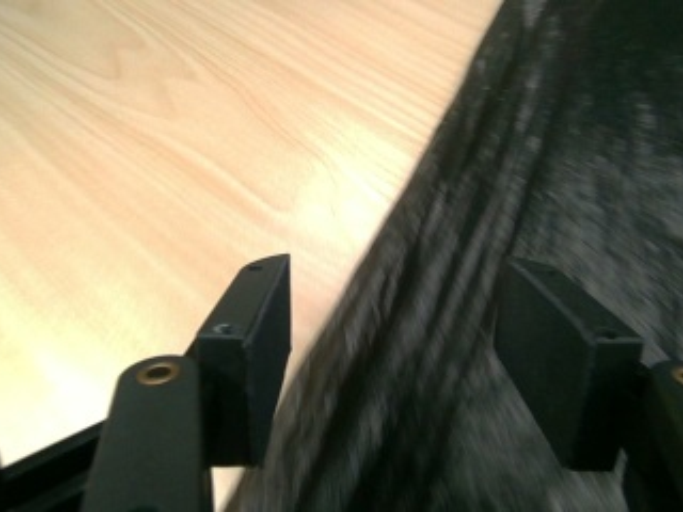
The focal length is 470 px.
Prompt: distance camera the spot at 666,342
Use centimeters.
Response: approx. 13.6 centimeters

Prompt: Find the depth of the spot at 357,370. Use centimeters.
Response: approx. 14.6 centimeters

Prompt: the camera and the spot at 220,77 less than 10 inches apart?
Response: yes

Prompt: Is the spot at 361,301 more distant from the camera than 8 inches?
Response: no

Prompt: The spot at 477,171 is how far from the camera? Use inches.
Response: approx. 6.8 inches

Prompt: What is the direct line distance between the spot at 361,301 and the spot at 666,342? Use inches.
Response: approx. 3.7 inches

